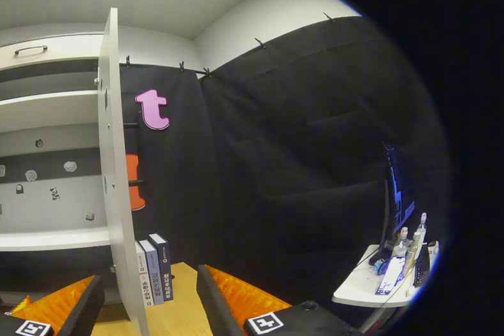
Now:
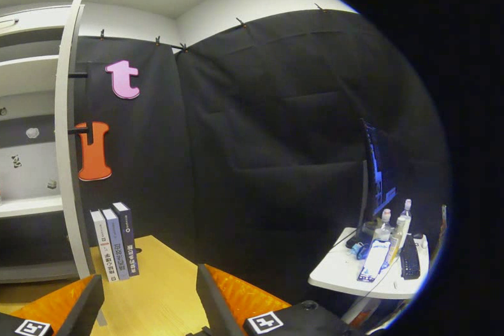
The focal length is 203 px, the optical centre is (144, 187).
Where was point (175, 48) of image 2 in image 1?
[199, 74]
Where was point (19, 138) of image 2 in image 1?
[57, 170]
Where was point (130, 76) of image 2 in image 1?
[159, 106]
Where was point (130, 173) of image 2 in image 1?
[163, 204]
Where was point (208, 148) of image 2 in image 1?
[237, 176]
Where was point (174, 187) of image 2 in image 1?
[206, 215]
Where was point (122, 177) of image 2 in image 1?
[155, 208]
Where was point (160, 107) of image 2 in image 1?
[189, 136]
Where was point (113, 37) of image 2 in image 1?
[138, 64]
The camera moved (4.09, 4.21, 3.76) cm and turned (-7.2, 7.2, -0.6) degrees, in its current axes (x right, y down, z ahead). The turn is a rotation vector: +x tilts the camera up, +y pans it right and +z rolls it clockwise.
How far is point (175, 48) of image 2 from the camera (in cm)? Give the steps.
Match in image 1: (199, 74)
Lens distortion: too large to triangulate
Depth ≈ 117.5 cm
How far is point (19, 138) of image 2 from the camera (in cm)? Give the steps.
Match in image 1: (57, 170)
Lens distortion: too large to triangulate
Depth ≈ 64.1 cm
